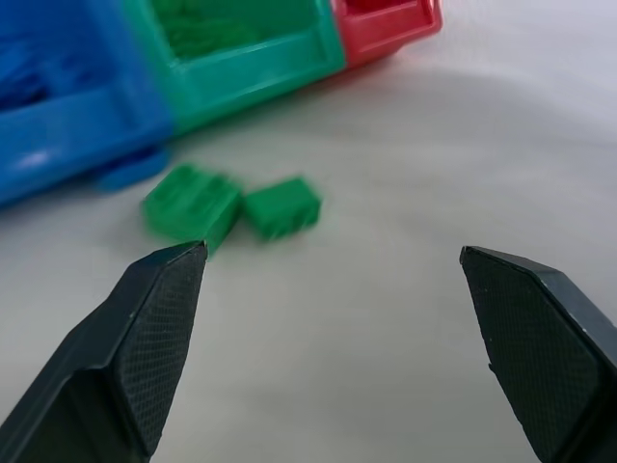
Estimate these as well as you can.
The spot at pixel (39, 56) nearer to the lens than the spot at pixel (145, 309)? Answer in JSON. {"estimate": false}
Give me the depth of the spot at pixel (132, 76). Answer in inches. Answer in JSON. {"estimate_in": 6.1}
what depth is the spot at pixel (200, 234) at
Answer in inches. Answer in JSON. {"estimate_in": 6.0}
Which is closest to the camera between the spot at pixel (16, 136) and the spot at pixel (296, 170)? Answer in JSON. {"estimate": "spot at pixel (16, 136)"}
